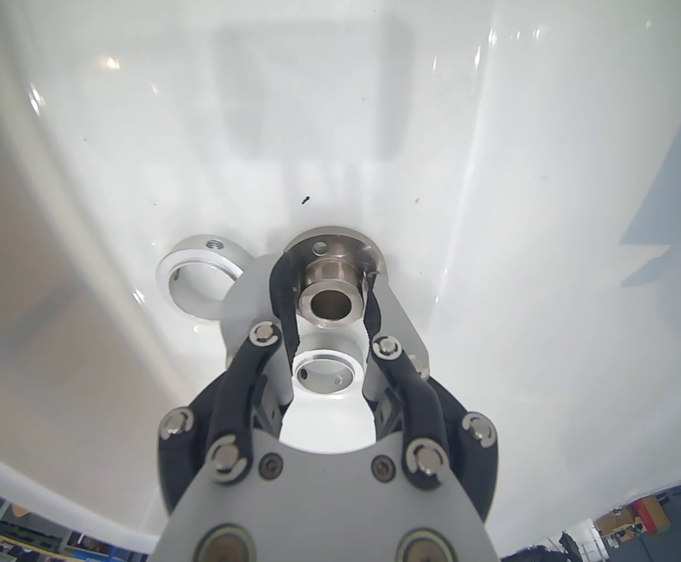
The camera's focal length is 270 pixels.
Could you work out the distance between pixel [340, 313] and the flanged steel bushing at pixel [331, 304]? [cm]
Somewhere around 0.7 centimeters.

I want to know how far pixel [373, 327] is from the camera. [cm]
Roughly 10.5 centimeters from the viewpoint.

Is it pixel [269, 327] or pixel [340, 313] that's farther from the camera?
Pixel [340, 313], it's more distant.

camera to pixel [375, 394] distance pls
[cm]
Approximately 8.7 centimeters.

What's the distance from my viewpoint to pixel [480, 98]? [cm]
I'd say 9.5 centimeters.

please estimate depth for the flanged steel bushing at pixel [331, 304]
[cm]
It's roughly 13.0 centimeters from the lens.

